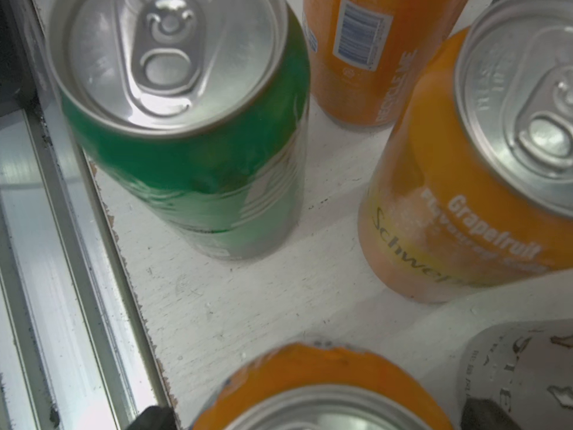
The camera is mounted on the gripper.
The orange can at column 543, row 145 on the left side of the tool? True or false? false
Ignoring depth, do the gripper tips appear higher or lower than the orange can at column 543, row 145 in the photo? The gripper tips are lower in the photo.
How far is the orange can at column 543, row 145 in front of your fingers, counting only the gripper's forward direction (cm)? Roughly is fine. 2 centimetres along the approach axis.
